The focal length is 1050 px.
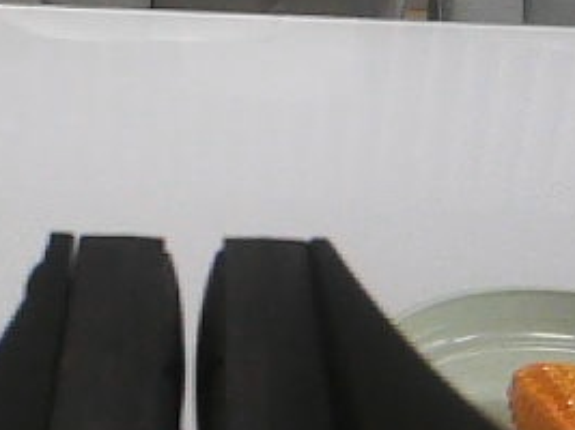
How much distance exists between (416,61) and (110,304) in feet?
2.413

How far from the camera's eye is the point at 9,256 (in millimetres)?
511

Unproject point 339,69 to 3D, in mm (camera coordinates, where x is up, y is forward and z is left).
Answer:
(107, 781, -39)

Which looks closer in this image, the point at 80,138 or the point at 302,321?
the point at 302,321

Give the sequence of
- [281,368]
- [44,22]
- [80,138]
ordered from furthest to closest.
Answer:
[44,22] > [80,138] > [281,368]

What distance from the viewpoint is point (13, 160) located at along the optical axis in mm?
605

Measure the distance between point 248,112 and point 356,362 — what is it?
0.609m

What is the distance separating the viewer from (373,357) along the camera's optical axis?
9.1cm

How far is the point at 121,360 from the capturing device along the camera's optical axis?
91 millimetres

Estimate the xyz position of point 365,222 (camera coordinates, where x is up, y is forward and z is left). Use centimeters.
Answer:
(-0.4, 57.4, -4.1)

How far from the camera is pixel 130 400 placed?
8.6 cm

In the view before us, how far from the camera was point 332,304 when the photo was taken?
100mm

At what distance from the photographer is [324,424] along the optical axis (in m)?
0.089

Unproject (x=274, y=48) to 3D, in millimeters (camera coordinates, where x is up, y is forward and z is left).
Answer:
(129, 815, 9)

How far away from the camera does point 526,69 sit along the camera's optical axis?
81.1 centimetres

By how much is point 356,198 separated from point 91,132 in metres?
0.172

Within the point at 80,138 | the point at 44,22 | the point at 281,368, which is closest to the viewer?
the point at 281,368

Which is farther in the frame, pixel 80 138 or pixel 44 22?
pixel 44 22

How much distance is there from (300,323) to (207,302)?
0.011 metres

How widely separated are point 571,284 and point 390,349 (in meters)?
0.460

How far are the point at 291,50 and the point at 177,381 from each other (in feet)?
2.412

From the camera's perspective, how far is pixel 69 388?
0.285 ft
